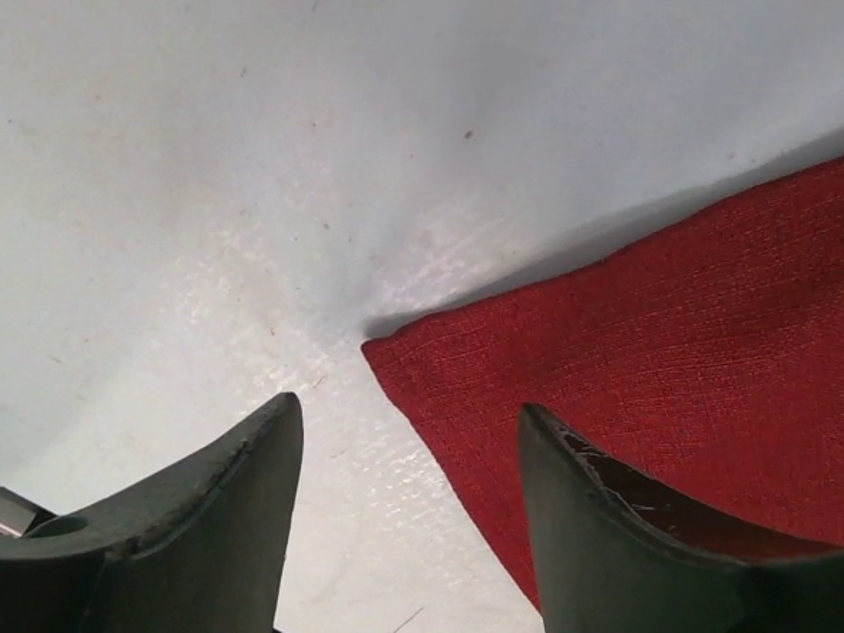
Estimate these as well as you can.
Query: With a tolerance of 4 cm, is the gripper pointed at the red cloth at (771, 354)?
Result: No.
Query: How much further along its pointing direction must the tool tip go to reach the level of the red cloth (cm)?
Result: Roughly 0.6 cm.
